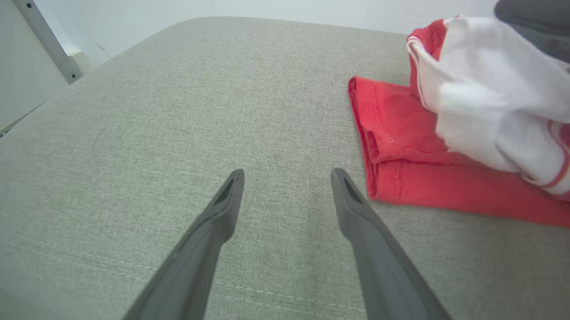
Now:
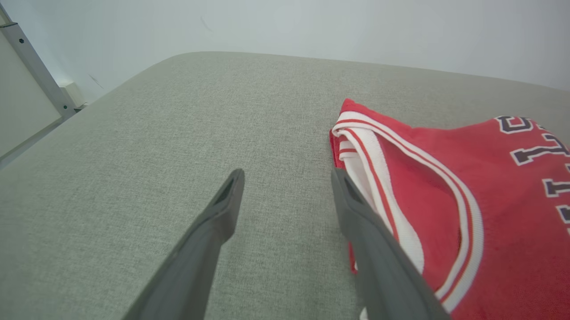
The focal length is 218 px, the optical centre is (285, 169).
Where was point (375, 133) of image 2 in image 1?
moved
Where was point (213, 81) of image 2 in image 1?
[228, 47]
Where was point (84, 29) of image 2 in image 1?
out of view
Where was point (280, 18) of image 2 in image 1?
out of view
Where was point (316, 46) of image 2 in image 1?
[328, 24]
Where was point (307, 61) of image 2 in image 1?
[320, 35]
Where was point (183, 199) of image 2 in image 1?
[204, 147]
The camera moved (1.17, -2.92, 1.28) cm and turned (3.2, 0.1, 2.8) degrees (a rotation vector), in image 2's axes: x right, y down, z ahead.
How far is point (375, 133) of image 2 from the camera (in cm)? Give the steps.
Match in image 1: it moved, so can't triangulate
Estimated depth ≈ 17.6 cm
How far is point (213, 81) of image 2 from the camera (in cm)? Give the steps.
Match in image 1: (228, 47)
Lens distortion: small
Without the rotation = (228, 47) rotated by (-3.2, -0.1, -2.8) degrees = (224, 65)
Disparity in y = 65 − 81 = -16 px
Pixels from centre = 65 − 169 = -104 px
Depth = (focal length × move down − pixels from centre × move ahead) ÷ disparity = (218 × (-2.92) − (-104) × 1.28) ÷ (-16) = (-636.56 − (-133.12)) ÷ (-16) = -503.44 ÷ (-16) = 31.5 cm
